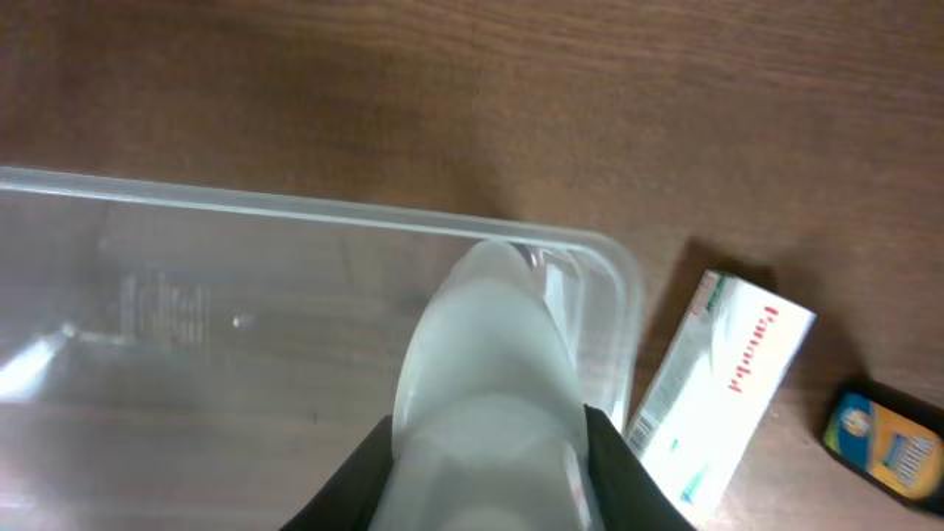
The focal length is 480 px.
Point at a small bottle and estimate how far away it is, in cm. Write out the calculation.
Position in the image: (882, 432)
Opposite edges: (876, 486), (914, 396)
Span in the image = sqrt((914 - 876)**2 + (486 - 396)**2) = 98 px
Real span ~ 5.1 cm
Distance = focal length * real span / span in the image = 480 * 5.1 / 98 = 25.0 cm
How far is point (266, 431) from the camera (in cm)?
25.9
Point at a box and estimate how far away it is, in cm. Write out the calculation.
Position in the image: (742, 331)
Opposite edges: (659, 371), (758, 420)
Span in the image = sqrt((758 - 659)**2 + (420 - 371)**2) = 110 px
Real span ~ 5.6 cm
Distance = focal length * real span / span in the image = 480 * 5.6 / 110 = 24.4 cm
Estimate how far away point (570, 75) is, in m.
0.244
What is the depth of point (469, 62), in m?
0.239
